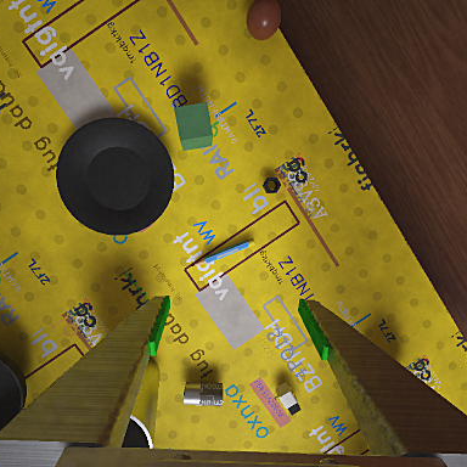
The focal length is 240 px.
(1) I need the distance between the fingertips and the block. A rough figure will do. Don't use digits.
Solution: twenty-one centimetres
(2) pointing line of jaws within 3.1 centimetres of the nut
Answer yes or no.
Solution: no
(3) How far are the fingers' ends from the plate seen at (114, 176)? A rough figure will do. Don't use digits.
Solution: twenty-five centimetres
(4) Should the jaws be shifted right to match up with the plug? Answer yes or no.
Solution: yes
(5) what's the side-to-side gap from the fingers to the ball
A rough figure will do. Don't use digits.
Solution: four centimetres right
(6) How far ahead of your fingertips is the ball, counting only the way the gripper faces? A rough figure will do. Don't use digits.
Solution: twenty-two centimetres
